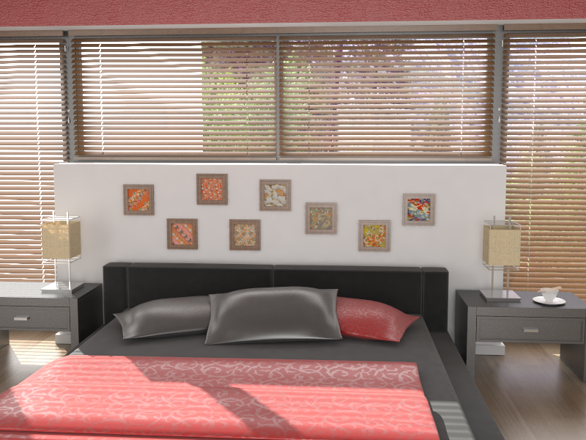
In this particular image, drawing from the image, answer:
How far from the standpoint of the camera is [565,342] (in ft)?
12.1

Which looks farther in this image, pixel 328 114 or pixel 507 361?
pixel 328 114

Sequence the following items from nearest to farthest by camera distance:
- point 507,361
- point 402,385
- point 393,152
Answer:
point 402,385 → point 507,361 → point 393,152

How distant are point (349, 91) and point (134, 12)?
4.90 feet

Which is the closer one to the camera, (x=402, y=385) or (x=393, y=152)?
(x=402, y=385)

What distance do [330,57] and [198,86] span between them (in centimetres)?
91

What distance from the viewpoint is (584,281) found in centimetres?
434

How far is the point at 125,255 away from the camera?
169 inches

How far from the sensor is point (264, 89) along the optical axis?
14.4 ft

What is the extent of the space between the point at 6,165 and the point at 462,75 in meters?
3.22

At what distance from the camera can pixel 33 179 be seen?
4.54 m

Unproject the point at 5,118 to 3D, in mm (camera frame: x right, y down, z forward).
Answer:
(-2005, -708, 4503)

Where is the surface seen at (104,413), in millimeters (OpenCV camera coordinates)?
(-699, 717, 2435)

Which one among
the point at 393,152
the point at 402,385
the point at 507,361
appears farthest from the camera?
the point at 393,152

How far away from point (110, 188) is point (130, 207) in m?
0.18

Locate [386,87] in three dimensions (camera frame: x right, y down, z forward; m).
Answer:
(0.63, -0.89, 4.34)

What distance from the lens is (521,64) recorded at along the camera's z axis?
167 inches

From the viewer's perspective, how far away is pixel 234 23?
4.14 m

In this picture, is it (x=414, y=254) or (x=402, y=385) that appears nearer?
(x=402, y=385)

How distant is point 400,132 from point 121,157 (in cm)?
191

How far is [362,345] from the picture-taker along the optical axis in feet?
11.1

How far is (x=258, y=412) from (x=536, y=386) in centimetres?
191

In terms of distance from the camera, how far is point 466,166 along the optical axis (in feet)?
13.2
